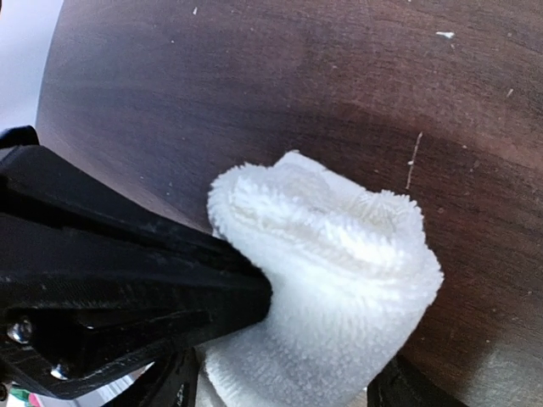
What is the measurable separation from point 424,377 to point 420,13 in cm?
11.2

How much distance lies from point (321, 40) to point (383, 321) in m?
0.093

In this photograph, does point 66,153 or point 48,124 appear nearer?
point 66,153

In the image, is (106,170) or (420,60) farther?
(106,170)

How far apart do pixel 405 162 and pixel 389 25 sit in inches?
1.87

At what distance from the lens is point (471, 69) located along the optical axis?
0.068 m

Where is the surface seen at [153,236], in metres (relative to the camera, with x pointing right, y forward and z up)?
(-0.029, 0.063, -0.008)

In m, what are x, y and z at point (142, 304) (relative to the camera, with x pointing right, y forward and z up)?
(-0.028, 0.053, -0.021)

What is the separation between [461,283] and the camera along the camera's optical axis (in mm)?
76

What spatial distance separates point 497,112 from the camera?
66 mm

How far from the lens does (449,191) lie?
0.077 metres

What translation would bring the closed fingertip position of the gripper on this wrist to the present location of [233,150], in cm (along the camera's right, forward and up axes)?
(-1.9, 2.7, 7.6)

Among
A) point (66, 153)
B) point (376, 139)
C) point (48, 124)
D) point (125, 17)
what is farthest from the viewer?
point (48, 124)

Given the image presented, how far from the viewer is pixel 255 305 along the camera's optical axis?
0.220 ft

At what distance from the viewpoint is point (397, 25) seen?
0.079 m

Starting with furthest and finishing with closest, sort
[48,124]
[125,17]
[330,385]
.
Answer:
[48,124], [125,17], [330,385]

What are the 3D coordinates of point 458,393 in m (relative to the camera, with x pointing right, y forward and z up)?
(0.068, 0.075, -0.072)

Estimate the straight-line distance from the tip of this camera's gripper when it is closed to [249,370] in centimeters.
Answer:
2.7

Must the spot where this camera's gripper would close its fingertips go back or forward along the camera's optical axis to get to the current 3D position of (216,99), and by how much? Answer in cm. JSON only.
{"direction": "forward", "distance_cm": 2.9}

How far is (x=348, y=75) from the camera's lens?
90 mm

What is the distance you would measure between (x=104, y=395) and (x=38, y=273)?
36.5 centimetres

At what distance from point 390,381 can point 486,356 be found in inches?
1.50

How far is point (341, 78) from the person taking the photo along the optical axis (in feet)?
0.300

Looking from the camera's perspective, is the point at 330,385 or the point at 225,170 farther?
the point at 225,170

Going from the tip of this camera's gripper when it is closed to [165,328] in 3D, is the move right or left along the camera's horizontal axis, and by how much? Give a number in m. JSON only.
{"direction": "left", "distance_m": 0.030}

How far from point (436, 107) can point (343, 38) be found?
41 millimetres

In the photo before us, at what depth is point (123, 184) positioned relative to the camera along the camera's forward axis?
171 millimetres
